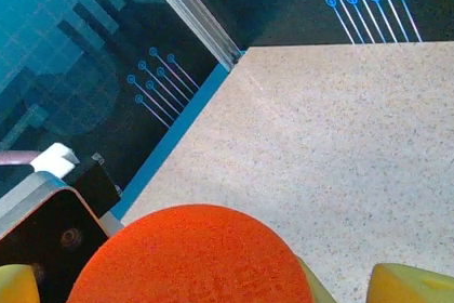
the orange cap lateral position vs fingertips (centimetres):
left 0.1
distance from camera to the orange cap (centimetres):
8.0
